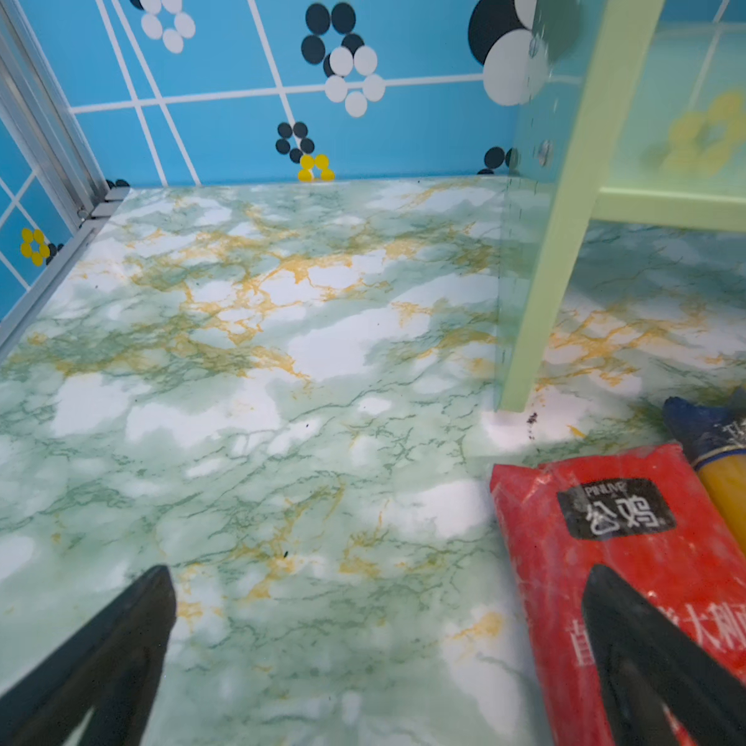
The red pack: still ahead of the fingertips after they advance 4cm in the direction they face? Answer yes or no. Yes.
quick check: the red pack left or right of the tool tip Right for the red pack.
